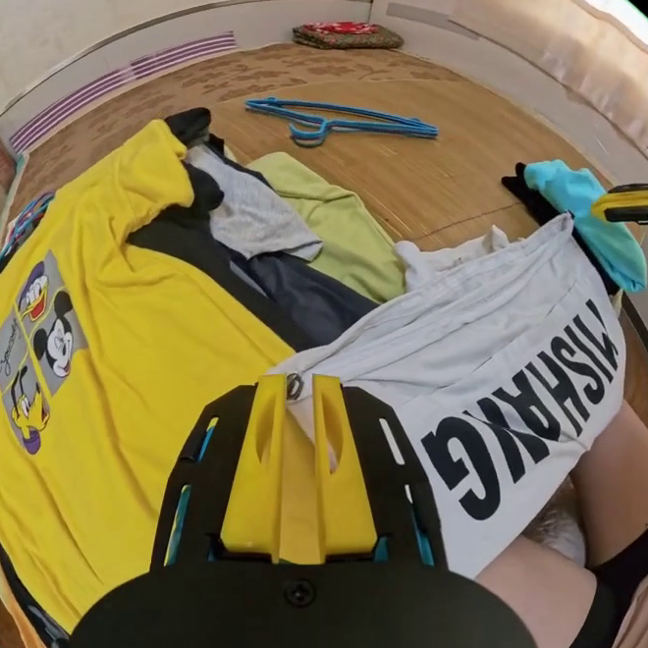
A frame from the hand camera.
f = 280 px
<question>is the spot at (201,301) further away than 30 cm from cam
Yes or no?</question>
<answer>no</answer>
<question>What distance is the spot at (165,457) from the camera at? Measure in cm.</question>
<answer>~17.5 cm</answer>
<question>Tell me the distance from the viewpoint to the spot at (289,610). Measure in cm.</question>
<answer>~3.3 cm</answer>
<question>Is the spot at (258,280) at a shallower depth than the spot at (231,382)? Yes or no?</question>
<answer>no</answer>
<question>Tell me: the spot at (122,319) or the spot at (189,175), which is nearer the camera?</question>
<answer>the spot at (122,319)</answer>
